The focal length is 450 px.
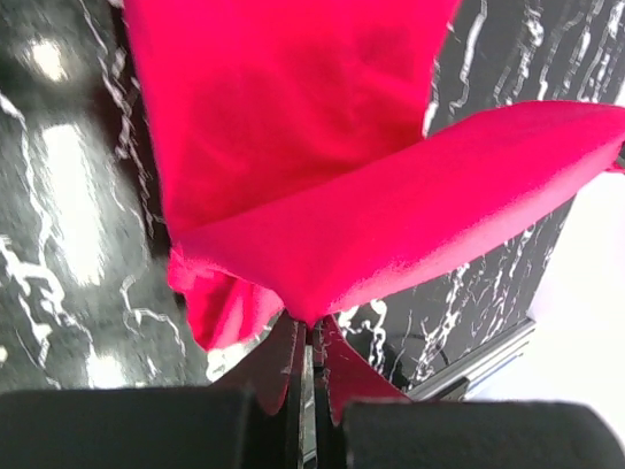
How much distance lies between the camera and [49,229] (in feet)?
0.717

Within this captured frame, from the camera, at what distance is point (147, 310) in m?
0.274

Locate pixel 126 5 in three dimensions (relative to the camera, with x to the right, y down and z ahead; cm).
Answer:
(-8.0, -9.8, 19.5)

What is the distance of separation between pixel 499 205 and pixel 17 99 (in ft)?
0.670

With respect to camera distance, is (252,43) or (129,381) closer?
(252,43)

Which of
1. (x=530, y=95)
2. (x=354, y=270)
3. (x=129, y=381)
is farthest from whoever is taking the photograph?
(x=530, y=95)

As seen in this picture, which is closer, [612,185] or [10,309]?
[10,309]

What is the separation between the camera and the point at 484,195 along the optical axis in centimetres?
18.0

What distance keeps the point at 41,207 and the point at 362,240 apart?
0.516 ft

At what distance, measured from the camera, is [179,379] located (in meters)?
0.317

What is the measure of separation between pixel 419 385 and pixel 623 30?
595 millimetres

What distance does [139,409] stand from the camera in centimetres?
3.2

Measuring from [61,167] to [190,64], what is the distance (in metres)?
0.079

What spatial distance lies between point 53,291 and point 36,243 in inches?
1.18

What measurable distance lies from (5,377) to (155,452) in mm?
259

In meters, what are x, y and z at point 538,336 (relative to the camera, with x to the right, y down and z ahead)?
(0.418, 0.188, 0.813)

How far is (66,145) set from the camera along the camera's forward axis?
20.7 centimetres

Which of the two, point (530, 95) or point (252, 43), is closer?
point (252, 43)

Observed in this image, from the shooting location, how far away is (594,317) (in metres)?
0.722

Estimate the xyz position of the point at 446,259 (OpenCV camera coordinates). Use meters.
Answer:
(0.052, 0.010, 0.172)

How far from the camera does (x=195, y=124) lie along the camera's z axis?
242mm

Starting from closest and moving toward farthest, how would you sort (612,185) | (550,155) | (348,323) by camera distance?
(348,323) → (550,155) → (612,185)

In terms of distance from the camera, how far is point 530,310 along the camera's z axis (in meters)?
0.758
